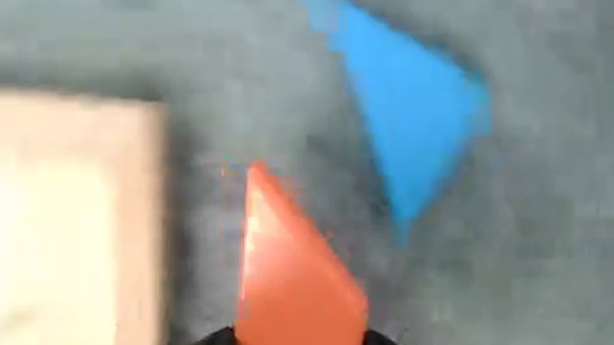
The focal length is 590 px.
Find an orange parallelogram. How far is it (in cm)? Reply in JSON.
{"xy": [296, 305], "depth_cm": 11.7}
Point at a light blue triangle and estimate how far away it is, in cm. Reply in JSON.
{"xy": [412, 104], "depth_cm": 11.9}
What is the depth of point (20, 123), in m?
0.12
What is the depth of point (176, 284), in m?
0.14
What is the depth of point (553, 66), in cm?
12.4
